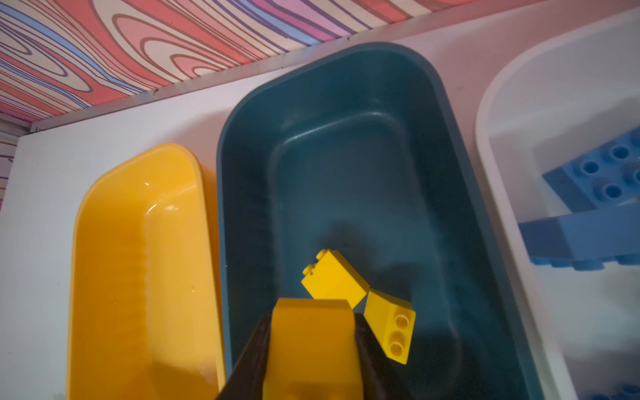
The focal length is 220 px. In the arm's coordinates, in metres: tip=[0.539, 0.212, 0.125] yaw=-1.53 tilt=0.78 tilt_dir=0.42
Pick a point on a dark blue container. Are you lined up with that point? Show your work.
Dark blue container: at (346, 156)
Going straight down, the gripper lands at: (304, 327)
Offset right in the image ~ 0.006 m
Offset up in the image ~ 0.113 m
Image right, in the arm's axes = (cos(yaw), sin(yaw)) = (cos(-1.53), sin(-1.53)) = (0.041, -0.999)
Image up, in the arm's axes = (-sin(yaw), cos(yaw)) = (0.999, 0.041)
Move = offset right * image right + offset up * image up = 0.006 * (0.041, -0.999) + 0.113 * (0.999, 0.041) = (0.113, -0.001) m
New position = tip + move = (0.539, 0.212) + (0.113, -0.001) = (0.652, 0.211) m
Distance to move = sqrt(0.113**2 + (-0.001)**2) = 0.113 m
Lined up (within 0.02 m)? 0.113 >= 0.02, so no
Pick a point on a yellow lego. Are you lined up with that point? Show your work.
Yellow lego: at (312, 349)
Going straight down, the gripper lands at: (304, 327)
Offset right in the image ~ 0.010 m
Offset up in the image ~ -0.001 m
Image right, in the arm's axes = (cos(yaw), sin(yaw)) = (cos(-1.53), sin(-1.53)) = (0.041, -0.999)
Image up, in the arm's axes = (-sin(yaw), cos(yaw)) = (0.999, 0.041)
Move = offset right * image right + offset up * image up = 0.010 * (0.041, -0.999) + (-0.001) * (0.999, 0.041) = (-0.001, -0.010) m
New position = tip + move = (0.539, 0.212) + (-0.001, -0.010) = (0.538, 0.202) m
Distance to move = sqrt((-0.001)**2 + (-0.010)**2) = 0.010 m
Lined up (within 0.02 m)? 0.010 < 0.02, so yes
